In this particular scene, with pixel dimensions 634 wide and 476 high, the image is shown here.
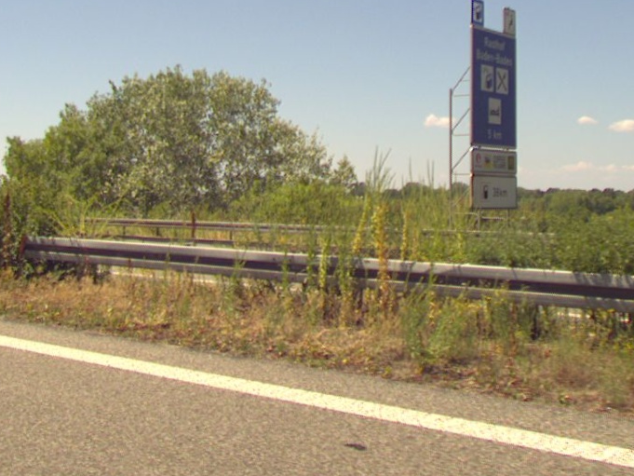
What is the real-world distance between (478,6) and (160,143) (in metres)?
22.5

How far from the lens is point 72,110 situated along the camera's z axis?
6025cm

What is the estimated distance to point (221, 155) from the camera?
53.4 m

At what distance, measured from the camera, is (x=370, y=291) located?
9055mm

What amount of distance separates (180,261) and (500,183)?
858 inches

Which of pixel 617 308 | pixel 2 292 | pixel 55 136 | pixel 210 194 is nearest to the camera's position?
pixel 617 308

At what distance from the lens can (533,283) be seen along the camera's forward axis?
8071 millimetres

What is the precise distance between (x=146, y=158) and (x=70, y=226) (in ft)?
149

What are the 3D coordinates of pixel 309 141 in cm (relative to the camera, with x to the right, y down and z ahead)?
(-43, -496, 4860)

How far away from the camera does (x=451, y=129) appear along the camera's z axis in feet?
100

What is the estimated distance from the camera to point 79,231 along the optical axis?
12454 millimetres

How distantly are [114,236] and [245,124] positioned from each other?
39.1 m

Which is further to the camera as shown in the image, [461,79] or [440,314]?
[461,79]

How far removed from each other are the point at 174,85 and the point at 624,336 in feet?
147

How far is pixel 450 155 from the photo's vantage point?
100 feet

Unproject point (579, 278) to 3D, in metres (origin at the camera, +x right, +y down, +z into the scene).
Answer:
(2.12, 0.30, 7.79)

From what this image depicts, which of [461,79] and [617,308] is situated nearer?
[617,308]

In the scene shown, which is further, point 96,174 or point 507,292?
point 96,174

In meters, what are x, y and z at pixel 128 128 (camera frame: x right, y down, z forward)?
(-11.31, -6.40, 54.50)

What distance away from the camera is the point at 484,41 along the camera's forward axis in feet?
98.3

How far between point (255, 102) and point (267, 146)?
8.14 ft

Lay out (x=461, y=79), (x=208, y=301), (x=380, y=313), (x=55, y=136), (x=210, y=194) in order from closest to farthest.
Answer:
(x=380, y=313) < (x=208, y=301) < (x=461, y=79) < (x=210, y=194) < (x=55, y=136)

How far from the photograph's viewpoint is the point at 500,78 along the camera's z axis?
30814 mm
